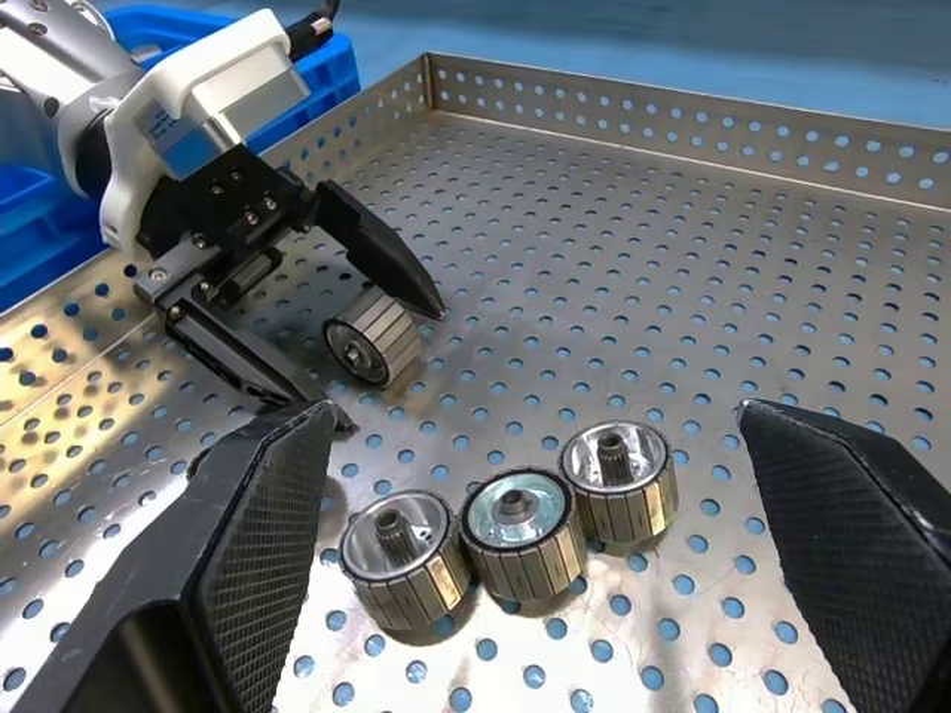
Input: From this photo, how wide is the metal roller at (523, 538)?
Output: To fit around the metal roller at (523, 538), the fingers should spread 1.3 inches.
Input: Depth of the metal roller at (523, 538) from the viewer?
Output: Along the camera's viewing axis, the metal roller at (523, 538) is 6.6 inches out.
